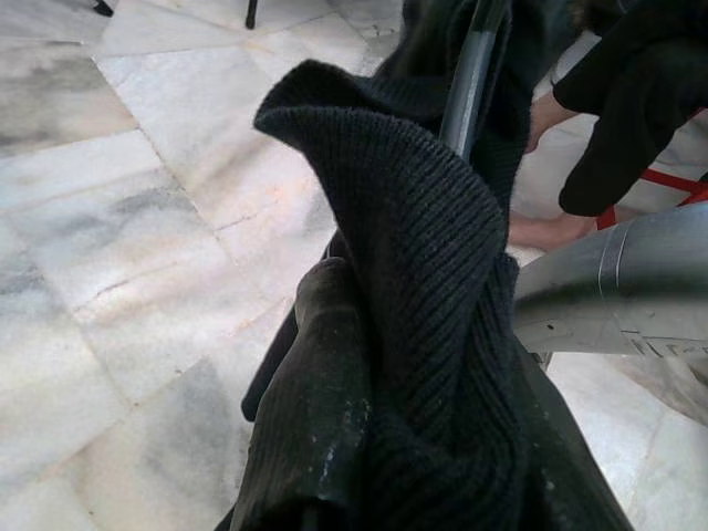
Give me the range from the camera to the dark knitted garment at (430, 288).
5.6cm.
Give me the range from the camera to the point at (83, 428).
70.0cm.
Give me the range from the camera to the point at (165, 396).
74.2cm.
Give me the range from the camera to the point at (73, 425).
70.0cm.
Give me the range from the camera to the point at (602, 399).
88.0cm.
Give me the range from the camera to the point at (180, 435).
72.0cm.
